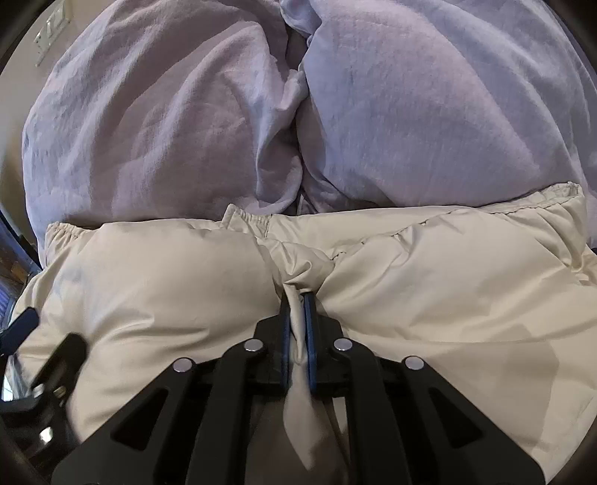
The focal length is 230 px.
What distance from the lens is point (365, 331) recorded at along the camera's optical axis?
0.103m

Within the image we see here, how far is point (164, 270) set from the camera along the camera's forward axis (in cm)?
10.1

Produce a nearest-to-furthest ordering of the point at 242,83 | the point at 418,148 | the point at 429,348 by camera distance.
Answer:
1. the point at 429,348
2. the point at 418,148
3. the point at 242,83

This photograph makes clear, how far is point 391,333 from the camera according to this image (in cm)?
9.9

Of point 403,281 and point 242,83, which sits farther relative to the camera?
point 242,83

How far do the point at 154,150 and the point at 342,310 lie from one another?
0.181m

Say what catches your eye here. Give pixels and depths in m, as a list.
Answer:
- jacket (168, 280): 0.099 m

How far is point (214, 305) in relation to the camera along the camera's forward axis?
0.100 m

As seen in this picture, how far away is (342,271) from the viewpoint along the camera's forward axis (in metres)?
0.114

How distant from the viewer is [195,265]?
0.347 feet

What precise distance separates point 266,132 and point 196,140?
5.6cm

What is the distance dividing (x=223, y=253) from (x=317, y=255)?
0.164 feet

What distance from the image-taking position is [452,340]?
89 mm

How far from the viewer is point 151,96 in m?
0.132

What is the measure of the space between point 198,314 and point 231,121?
0.142 meters

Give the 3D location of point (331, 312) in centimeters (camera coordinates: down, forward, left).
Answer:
(3.4, 10.9, -1.7)

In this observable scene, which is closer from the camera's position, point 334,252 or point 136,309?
point 136,309

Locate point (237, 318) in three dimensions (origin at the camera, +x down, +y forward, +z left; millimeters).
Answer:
(36, 103, 29)
